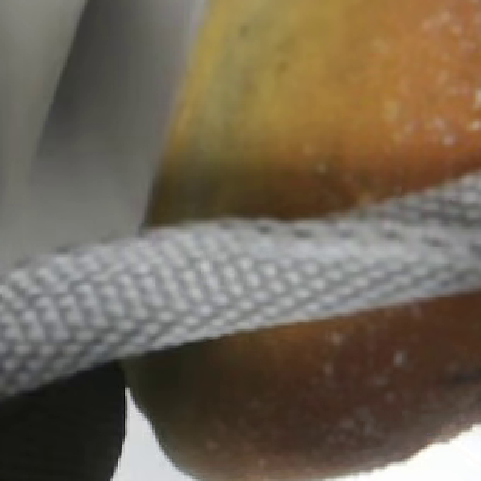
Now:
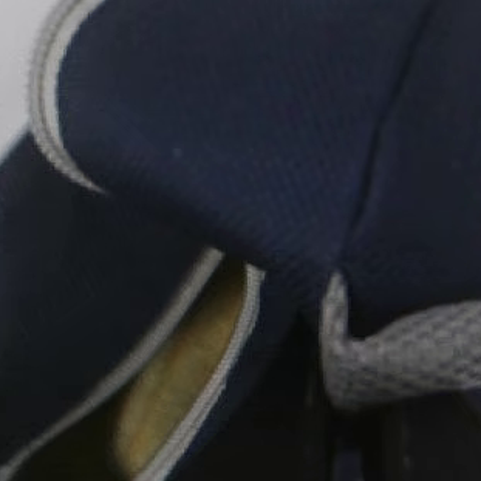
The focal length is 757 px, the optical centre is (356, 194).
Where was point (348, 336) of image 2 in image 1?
on the gripper
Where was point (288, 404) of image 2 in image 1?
on the gripper
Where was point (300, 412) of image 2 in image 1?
on the gripper
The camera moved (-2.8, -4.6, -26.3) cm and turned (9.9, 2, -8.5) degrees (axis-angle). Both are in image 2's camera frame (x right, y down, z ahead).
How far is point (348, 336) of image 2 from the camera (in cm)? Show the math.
In image 1: it moves with the camera, so can't triangulate
Depth by eye ≈ 9.8 cm
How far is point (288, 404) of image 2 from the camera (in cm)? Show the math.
In image 1: it moves with the camera, so can't triangulate
Depth by eye ≈ 8.7 cm
